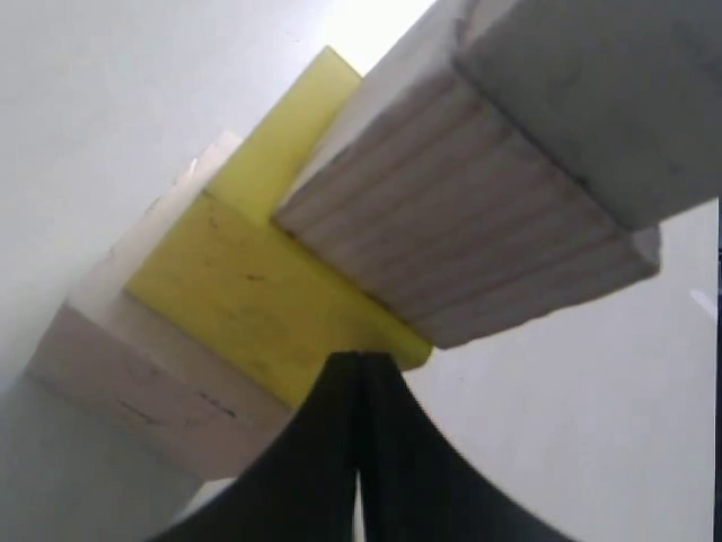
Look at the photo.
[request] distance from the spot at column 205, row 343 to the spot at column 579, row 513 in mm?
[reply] around 279 mm
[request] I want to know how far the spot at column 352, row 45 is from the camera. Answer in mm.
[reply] around 364 mm
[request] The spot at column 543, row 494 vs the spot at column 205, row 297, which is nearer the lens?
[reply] the spot at column 205, row 297
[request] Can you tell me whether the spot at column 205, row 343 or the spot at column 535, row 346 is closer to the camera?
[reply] the spot at column 205, row 343
